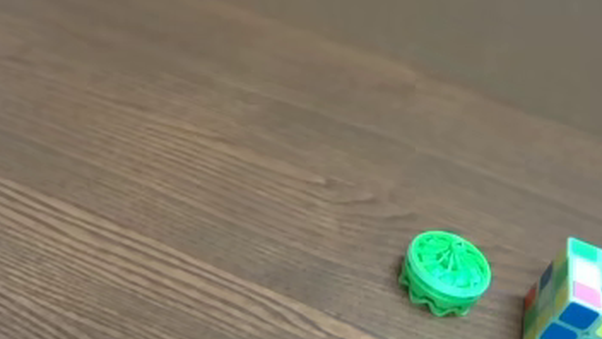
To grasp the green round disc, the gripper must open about 49 millimetres.
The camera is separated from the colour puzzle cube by 289 millimetres.
